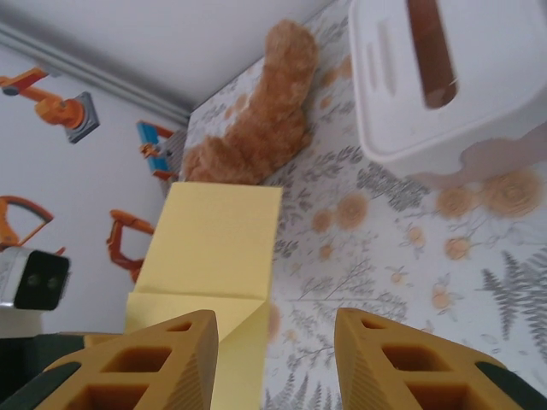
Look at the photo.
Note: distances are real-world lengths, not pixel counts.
What's the as-the-crow-flies distance from the point at 467,66 to the point at 521,301?

around 6.4 inches

What's the as-the-crow-flies distance from the point at 383,261 to the point at 281,41?

around 10.1 inches

Could you estimate how far the point at 467,66 is from the camera?

around 8.4 inches

Distance, the point at 438,67 to the point at 345,69?

around 8.4 inches

